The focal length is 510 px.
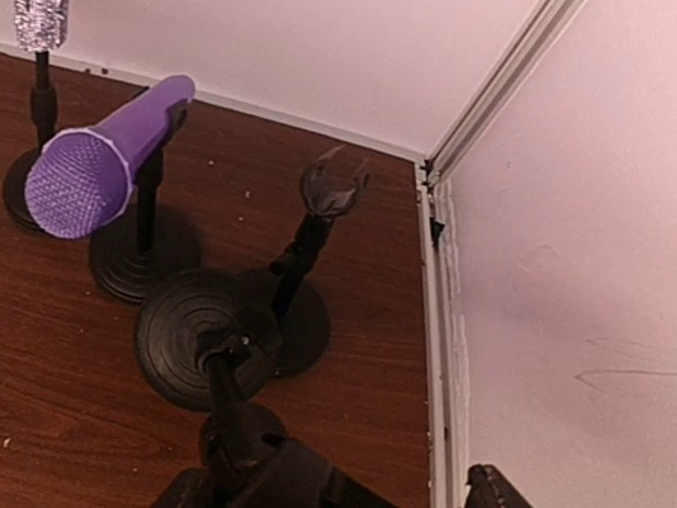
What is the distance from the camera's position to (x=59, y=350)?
408mm

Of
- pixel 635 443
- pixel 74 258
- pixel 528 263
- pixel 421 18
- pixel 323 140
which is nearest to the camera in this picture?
pixel 635 443

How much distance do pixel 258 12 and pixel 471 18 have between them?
25.4 centimetres

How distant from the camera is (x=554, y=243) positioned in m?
0.488

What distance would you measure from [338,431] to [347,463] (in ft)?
0.105

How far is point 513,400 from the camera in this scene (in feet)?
1.612

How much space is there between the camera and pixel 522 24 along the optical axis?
54.9 cm

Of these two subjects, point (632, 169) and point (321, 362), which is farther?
point (321, 362)

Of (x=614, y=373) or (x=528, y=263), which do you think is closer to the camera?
(x=614, y=373)

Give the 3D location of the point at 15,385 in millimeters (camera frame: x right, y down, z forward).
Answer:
(-279, 119, 376)

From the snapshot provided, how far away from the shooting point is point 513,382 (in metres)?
0.497

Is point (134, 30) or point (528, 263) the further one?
point (134, 30)

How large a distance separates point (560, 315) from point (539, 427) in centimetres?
10.8

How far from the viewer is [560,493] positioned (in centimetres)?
38.8

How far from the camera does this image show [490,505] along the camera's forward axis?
0.079 meters

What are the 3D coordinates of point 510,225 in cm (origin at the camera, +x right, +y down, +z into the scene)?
(19.8, -3.1, 56.7)

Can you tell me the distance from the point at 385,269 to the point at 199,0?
38.6cm

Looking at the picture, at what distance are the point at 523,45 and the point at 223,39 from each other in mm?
370

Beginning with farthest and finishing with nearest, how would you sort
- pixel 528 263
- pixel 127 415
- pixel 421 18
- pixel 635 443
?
pixel 421 18, pixel 528 263, pixel 127 415, pixel 635 443

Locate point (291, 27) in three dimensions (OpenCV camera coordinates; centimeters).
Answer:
(-5.6, -27.1, 57.3)

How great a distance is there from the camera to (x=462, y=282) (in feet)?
2.121

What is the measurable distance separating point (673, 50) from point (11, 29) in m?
0.780

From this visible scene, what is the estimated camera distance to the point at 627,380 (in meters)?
0.355
